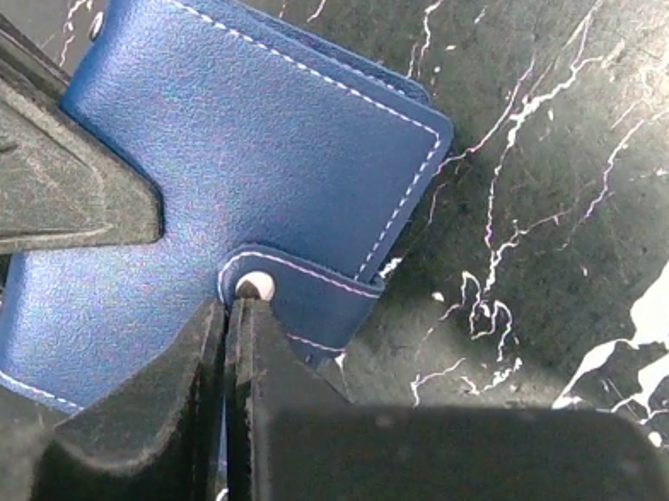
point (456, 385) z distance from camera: 0.222 m
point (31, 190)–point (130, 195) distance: 0.021 m
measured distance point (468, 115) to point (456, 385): 0.086 m
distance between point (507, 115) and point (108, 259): 0.126 m
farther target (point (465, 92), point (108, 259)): point (465, 92)
